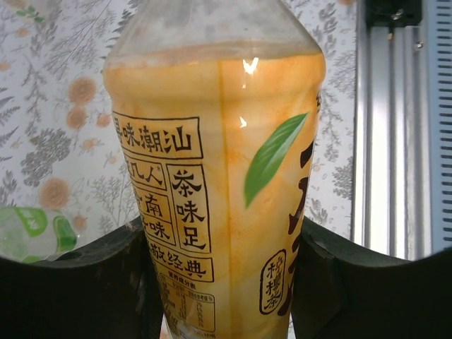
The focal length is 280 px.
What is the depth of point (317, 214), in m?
0.335
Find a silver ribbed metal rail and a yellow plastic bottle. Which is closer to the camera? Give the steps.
Silver ribbed metal rail: at (395, 127), depth ≈ 34.9 cm
Yellow plastic bottle: at (212, 176), depth ≈ 7.0 cm
Compare the depths: 7.0 < 34.9
Closer: yellow plastic bottle
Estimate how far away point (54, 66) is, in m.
0.396
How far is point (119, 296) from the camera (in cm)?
7.4
